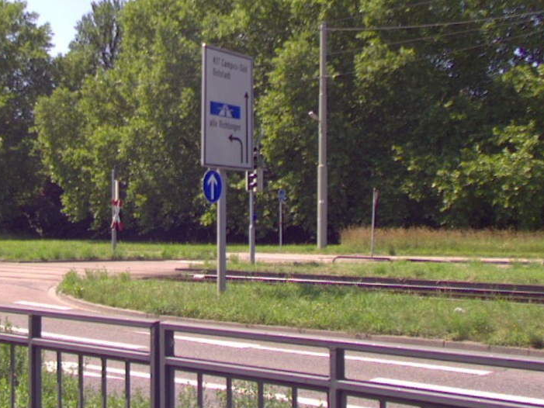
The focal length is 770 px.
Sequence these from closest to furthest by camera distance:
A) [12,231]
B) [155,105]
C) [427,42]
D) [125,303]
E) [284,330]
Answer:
1. [284,330]
2. [125,303]
3. [155,105]
4. [427,42]
5. [12,231]

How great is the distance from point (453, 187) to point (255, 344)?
30.8 metres

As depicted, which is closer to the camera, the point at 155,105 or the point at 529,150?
the point at 529,150

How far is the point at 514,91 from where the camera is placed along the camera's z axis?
45868mm

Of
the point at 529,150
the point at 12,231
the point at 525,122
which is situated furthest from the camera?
the point at 12,231

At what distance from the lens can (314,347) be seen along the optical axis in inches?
427

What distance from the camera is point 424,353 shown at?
1046cm

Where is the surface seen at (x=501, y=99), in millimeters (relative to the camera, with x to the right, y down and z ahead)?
(12359, -5607, 46702)

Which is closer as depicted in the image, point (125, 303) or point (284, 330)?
point (284, 330)

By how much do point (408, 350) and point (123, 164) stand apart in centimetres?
3983

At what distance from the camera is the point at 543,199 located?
39873 millimetres

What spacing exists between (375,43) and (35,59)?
3720cm

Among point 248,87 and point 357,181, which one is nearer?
point 248,87

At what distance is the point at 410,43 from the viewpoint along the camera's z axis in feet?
154

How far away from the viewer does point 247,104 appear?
47.6 ft

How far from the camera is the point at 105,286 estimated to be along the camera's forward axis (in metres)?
15.8

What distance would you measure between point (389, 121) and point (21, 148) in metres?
30.2

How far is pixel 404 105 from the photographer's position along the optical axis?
4507cm

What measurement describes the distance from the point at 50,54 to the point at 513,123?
47987 millimetres

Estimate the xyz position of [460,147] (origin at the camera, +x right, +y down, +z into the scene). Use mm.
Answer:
(9659, -2903, 44071)

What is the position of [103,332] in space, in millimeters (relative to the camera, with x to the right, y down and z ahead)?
(-2511, 1872, 11326)

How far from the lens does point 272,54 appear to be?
51812 mm

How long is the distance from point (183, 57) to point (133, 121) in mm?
7835
